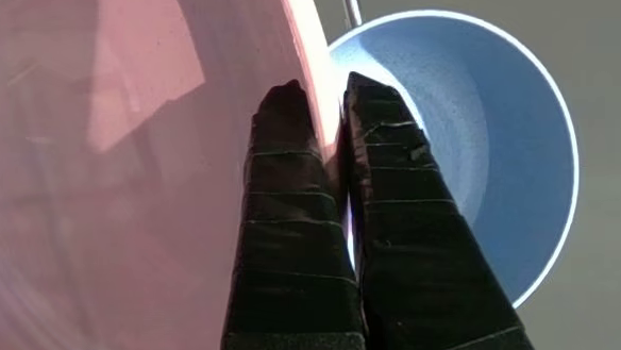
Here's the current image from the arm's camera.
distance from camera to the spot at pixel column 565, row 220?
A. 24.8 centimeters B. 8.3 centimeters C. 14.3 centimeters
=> A
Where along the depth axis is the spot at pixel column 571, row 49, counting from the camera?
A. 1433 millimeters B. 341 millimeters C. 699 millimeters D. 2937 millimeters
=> B
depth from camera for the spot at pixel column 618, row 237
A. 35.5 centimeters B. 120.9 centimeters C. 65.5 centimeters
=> A
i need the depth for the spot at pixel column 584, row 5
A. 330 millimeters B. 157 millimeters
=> A
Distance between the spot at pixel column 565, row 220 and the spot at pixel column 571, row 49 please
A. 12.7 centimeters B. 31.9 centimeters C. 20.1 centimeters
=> A
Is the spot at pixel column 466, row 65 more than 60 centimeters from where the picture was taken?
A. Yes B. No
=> B
